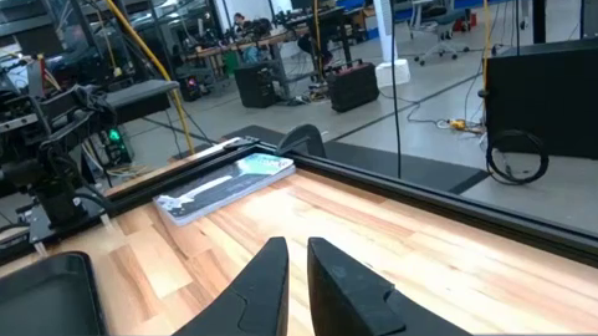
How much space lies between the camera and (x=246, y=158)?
30.20 inches

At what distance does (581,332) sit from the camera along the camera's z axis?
290 mm

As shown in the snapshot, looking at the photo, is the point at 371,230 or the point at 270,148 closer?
the point at 371,230

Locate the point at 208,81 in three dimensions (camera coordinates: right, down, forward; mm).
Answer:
(-1235, -1168, 5385)

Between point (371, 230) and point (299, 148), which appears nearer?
point (371, 230)

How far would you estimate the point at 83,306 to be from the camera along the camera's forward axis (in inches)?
17.02

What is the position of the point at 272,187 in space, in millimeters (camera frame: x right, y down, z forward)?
(-42, 31, 634)

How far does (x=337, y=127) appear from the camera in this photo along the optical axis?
3.834m

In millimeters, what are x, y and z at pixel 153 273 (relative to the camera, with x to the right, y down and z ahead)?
(-178, 128, 472)

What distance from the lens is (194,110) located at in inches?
217.78

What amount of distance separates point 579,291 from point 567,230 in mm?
69

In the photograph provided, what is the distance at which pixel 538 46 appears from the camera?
2305 mm

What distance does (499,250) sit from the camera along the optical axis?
0.386 meters

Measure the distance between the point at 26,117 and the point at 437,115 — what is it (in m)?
3.399

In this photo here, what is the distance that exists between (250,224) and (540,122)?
2.217 metres

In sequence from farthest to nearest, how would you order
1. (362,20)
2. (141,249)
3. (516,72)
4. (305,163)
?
(362,20), (516,72), (305,163), (141,249)

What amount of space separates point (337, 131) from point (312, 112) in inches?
35.25

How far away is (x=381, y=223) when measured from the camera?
470 millimetres

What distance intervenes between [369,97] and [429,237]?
13.593 ft

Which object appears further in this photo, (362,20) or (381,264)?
(362,20)

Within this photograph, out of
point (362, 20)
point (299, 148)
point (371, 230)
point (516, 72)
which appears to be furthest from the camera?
point (362, 20)

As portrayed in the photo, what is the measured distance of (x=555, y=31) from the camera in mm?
3331

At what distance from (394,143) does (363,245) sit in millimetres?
2789
